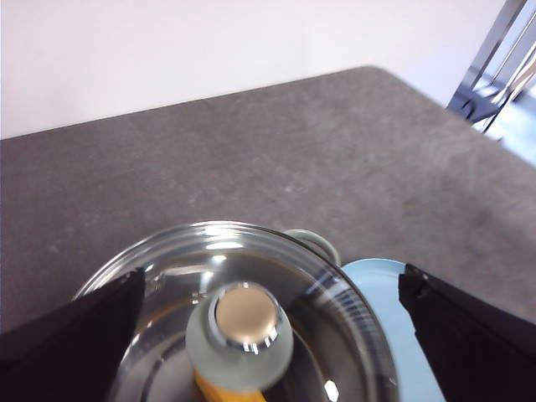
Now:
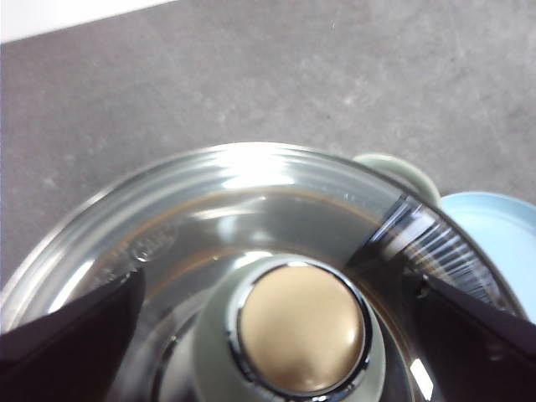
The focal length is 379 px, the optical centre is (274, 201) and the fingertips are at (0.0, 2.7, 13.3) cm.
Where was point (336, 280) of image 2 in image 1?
[265, 294]
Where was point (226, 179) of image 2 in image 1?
[198, 245]
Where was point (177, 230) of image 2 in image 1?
[164, 280]
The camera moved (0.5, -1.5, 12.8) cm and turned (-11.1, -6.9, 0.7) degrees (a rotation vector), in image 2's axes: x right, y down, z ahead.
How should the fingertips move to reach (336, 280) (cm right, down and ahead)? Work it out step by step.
Same point in image 1: (265, 294)
Lens distortion: small
Without the rotation = (265, 294) rotated by (11.1, 6.9, -0.7) degrees = (311, 219)
Disparity in y = 219 - 280 = -61 px
Pixels from centre = 219 - 201 = 18 px
Depth = (focal length * move down - pixels from centre * move ahead) / disparity = (379 * (-1.5) - 18 * 12.8) / (-61) = (-568.5 - 230.4) / (-61) = -798.9 / (-61) = 13.1 cm
Right of the camera = (x - centre x) * depth / focal length = (336 - 274) * 13.1 / 379 = 2.1 cm
Down from the camera = (y - centre y) * depth / focal length = (280 - 201) * 13.1 / 379 = 2.7 cm
Offset = (right, down, depth) - fingertips = (2.1, 2.7, 13.1) - (0.0, 2.7, 13.3) = (2.1, 0.0, -0.2) cm
Between the fingers? maybe
